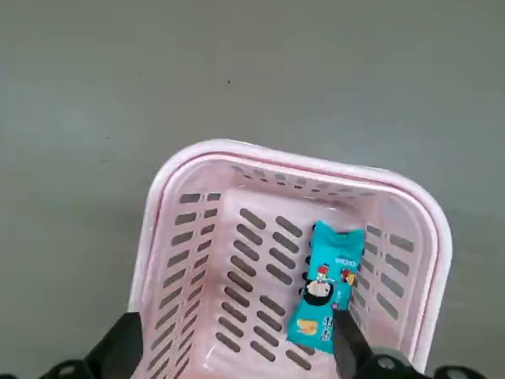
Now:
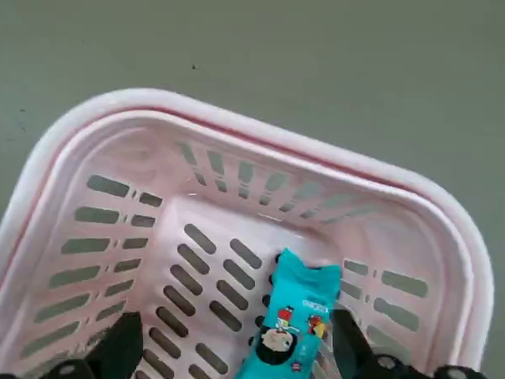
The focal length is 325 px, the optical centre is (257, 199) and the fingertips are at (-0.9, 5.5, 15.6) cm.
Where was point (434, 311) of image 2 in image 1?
[416, 263]
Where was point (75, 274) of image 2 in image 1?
[178, 258]
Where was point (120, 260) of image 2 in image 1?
[200, 243]
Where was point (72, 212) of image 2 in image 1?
[173, 221]
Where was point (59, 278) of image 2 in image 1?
[171, 261]
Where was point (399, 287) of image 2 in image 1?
[399, 245]
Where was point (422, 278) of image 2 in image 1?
[411, 240]
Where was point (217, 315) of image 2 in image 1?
[273, 274]
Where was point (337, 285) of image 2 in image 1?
[362, 244]
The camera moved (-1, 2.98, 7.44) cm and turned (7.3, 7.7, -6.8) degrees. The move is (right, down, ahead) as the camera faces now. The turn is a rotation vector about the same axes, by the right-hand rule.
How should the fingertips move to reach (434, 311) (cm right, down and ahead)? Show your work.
In image 1: (416, 263)
Lens distortion: small
Corrected for the turn = (416, 263) rotated by (-7.3, -7.7, 6.8) degrees = (359, 318)
Disparity in x = 359 - 434 = -75 px
Pixels from centre = 359 - 257 = 102 px
Depth = (focal length × move right - pixels from centre × move ahead) / disparity = (325 × (-1) - 102 × 7.44) / (-75) = (-325 - 758.88) / (-75) = -1083.88 / (-75) = 14.5 cm
Right of the camera = (x - centre x) × depth / focal length = (434 - 257) × 14.5 / 325 = 7.9 cm
Down from the camera = (y - centre y) × depth / focal length = (311 - 199) × 14.5 / 325 = 5.0 cm
Offset = (right, down, depth) - fingertips = (7.9, 5.0, 14.5) - (-0.9, 5.5, 15.6) = (8.8, -0.5, -1.1) cm
Between the fingers? no
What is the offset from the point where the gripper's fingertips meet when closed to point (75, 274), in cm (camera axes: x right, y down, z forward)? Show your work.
In image 1: (178, 258)
Lens distortion: small
Corrected for the turn = (178, 258) rotated by (-7.3, -7.7, 6.8) degrees = (117, 292)
Disparity in x = 117 - 75 = 42 px
Pixels from centre = 117 - 257 = -140 px
Depth = (focal length × move right - pixels from centre × move ahead) / disparity = (325 × (-1) - (-140) × 7.44) / 42 = (-325 - (-1041.6)) / 42 = 716.6 / 42 = 17.1 cm
Right of the camera = (x - centre x) × depth / focal length = (75 - 257) × 17.1 / 325 = -9.6 cm
Down from the camera = (y - centre y) × depth / focal length = (274 - 199) × 17.1 / 325 = 3.9 cm
Offset = (right, down, depth) - fingertips = (-9.6, 3.9, 17.1) - (-0.9, 5.5, 15.6) = (-8.7, -1.6, 1.5) cm
Between the fingers? no
